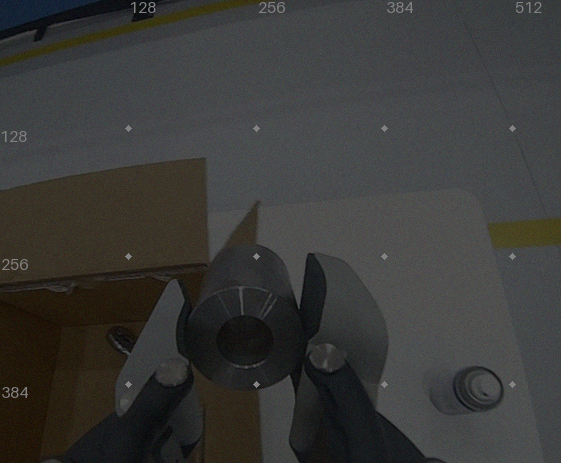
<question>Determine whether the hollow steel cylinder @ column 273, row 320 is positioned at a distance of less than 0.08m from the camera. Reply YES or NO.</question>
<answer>NO</answer>
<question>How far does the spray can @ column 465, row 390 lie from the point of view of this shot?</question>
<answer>0.33m</answer>
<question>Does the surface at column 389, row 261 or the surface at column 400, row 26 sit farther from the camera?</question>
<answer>The surface at column 400, row 26</answer>
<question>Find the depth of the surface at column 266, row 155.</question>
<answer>1.49m</answer>
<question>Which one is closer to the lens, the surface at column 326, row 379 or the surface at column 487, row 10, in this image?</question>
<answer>The surface at column 326, row 379</answer>
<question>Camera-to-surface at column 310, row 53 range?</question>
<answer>1.76m</answer>
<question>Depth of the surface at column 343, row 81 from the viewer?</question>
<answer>1.64m</answer>
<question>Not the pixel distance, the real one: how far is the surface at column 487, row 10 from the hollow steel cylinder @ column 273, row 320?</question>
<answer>2.19m</answer>
